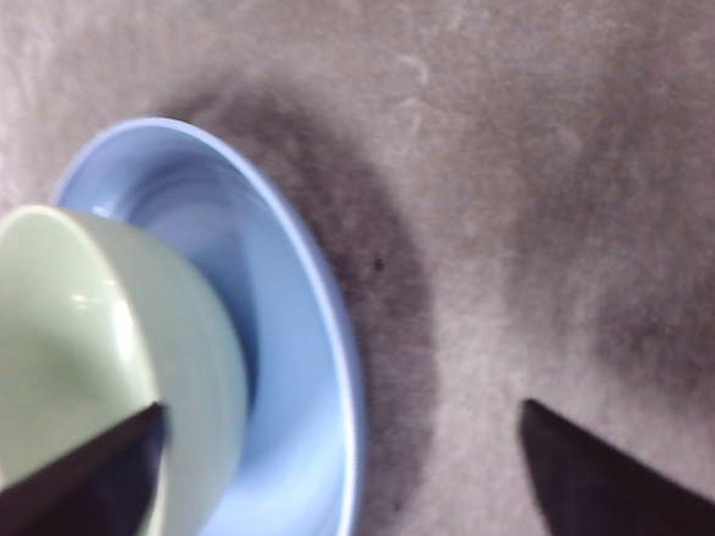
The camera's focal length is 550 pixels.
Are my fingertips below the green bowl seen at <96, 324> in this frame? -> Yes.
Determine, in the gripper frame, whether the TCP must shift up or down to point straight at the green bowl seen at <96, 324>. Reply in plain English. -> For pointing at the green bowl seen at <96, 324>, the required vertical shift in the gripper's own frame is down.
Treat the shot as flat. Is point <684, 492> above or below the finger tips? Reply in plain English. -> In the shot, point <684, 492> is below the finger tips.
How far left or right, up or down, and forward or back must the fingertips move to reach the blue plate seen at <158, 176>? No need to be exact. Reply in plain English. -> The displacement from the fingertips to the blue plate seen at <158, 176> in the end-effector frame is 0.08 metres to the left, 0.03 metres up and 0.12 metres forward.
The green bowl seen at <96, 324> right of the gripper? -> no
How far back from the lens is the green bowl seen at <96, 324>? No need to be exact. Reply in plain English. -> The picture puts the green bowl seen at <96, 324> at a depth of 0.24 metres.
